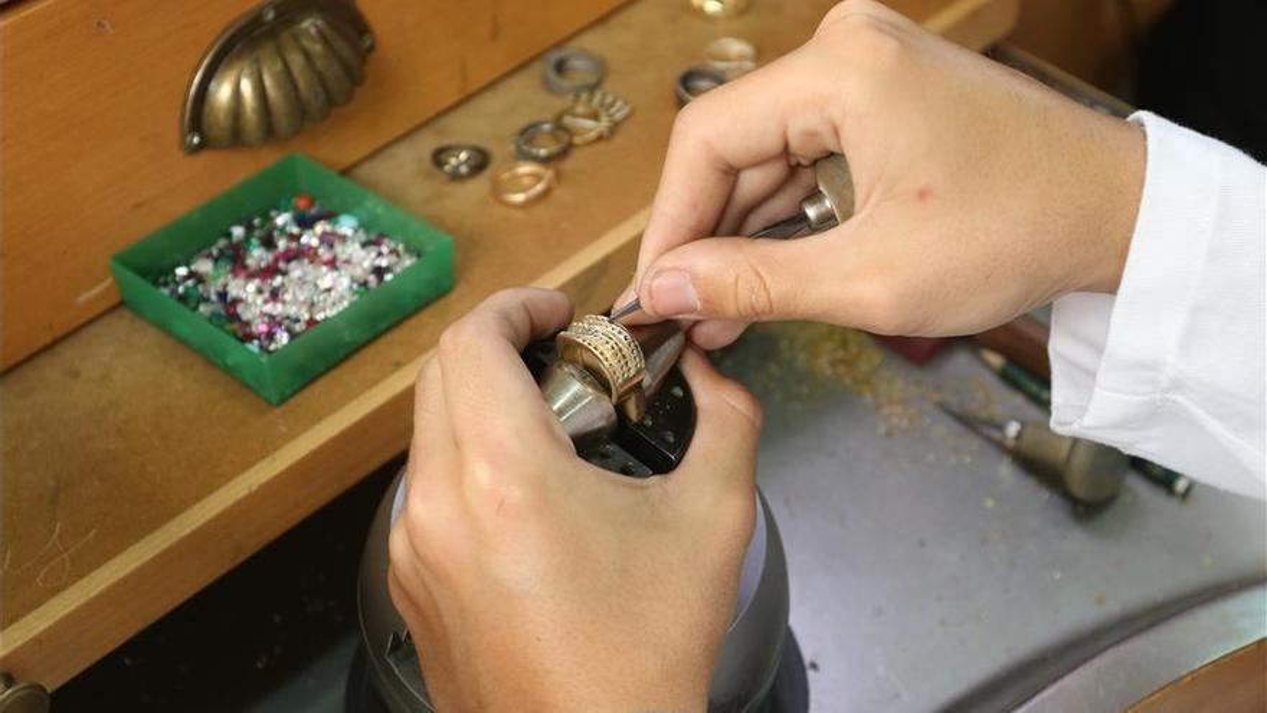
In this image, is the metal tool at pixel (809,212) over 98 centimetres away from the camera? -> No.
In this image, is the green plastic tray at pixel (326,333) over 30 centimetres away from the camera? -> Yes.
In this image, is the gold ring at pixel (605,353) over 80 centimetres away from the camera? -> No.
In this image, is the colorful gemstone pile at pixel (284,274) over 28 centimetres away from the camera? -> Yes.
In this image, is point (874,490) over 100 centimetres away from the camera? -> No.
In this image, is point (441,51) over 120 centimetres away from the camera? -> No.
